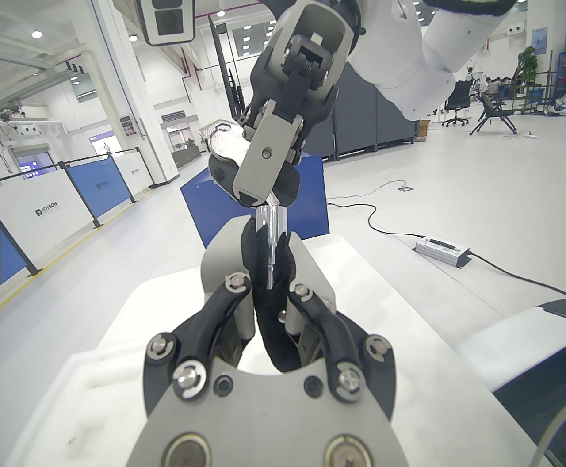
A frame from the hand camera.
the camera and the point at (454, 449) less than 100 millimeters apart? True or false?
False.
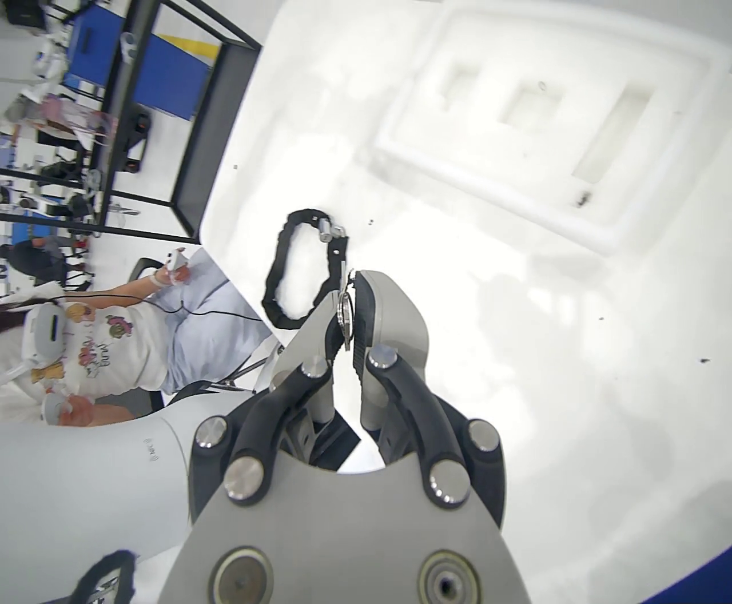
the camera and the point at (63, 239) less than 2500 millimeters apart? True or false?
False.
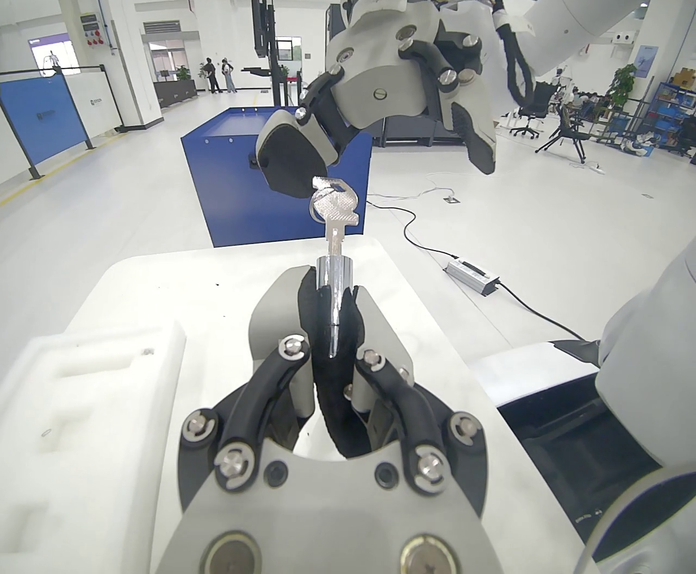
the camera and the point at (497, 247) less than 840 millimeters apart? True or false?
False.
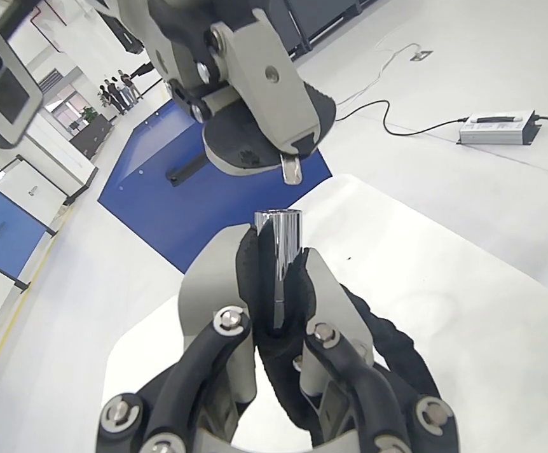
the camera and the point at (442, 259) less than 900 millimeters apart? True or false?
True.
